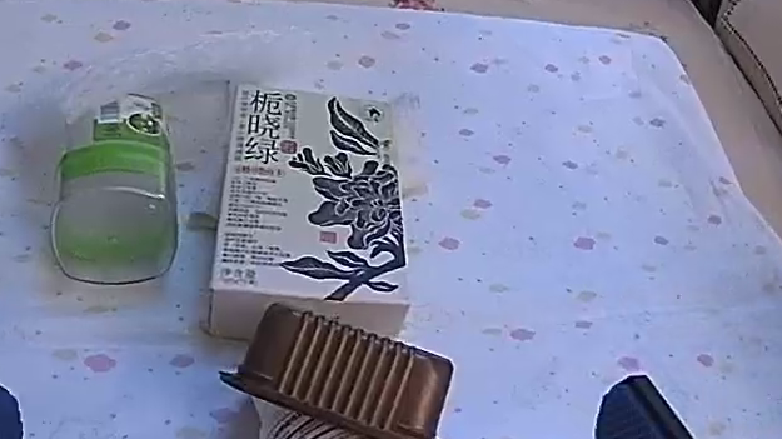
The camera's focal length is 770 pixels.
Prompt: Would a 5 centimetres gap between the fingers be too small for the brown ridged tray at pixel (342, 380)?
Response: no

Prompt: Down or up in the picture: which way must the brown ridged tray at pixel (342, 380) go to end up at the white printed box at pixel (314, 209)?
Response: up

